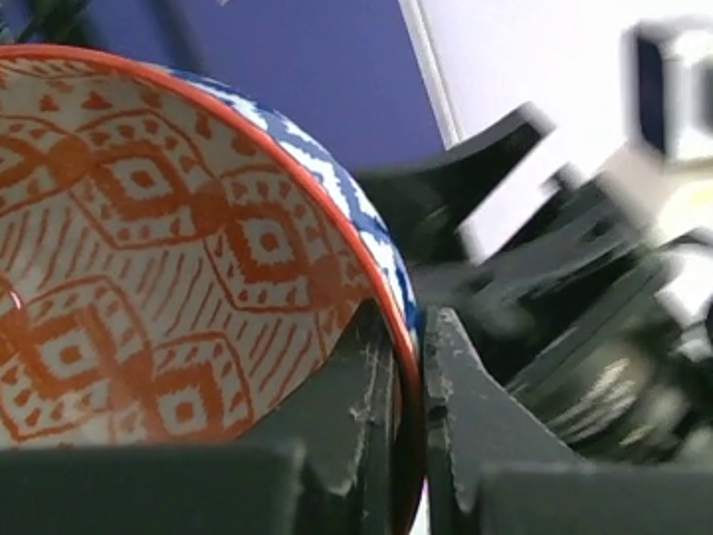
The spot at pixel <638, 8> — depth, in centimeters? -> 63.3 centimeters
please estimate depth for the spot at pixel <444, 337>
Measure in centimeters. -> 11.7 centimeters
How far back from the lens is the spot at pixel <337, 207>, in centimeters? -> 11.5 centimeters
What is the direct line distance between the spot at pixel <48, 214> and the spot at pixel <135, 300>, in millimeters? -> 26 millimeters
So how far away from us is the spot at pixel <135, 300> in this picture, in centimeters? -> 17.5 centimeters
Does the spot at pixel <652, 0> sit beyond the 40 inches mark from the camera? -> no
